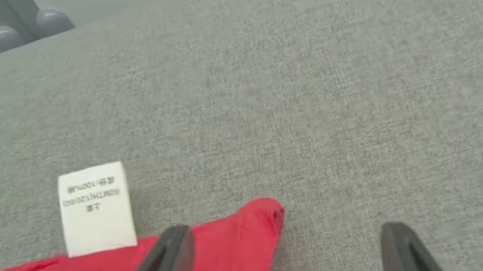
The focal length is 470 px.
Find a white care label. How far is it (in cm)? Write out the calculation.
Pixel: (92, 189)
Edges: (88, 169), (102, 250)
Size in the image = sqrt((102 - 88)^2 + (250 - 169)^2) = 82 px
Physical size ≈ 3.2 cm
Distance from the camera = focal length * physical size / size in the image = 470 * 3.2 / 82 = 18.3 cm
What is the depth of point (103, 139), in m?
0.229
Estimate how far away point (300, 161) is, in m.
0.192
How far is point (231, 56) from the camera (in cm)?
24.4
